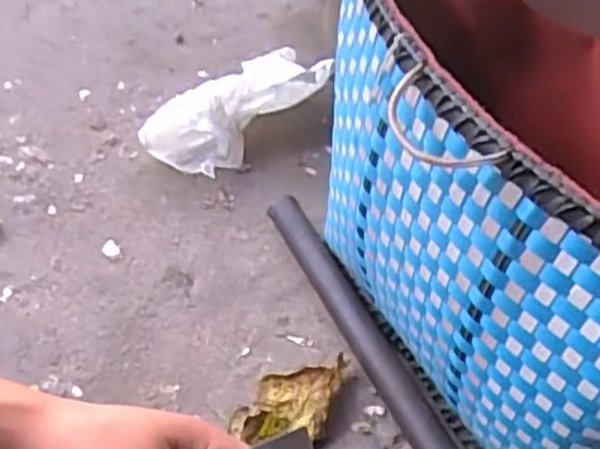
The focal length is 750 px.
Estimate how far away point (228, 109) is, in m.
1.052
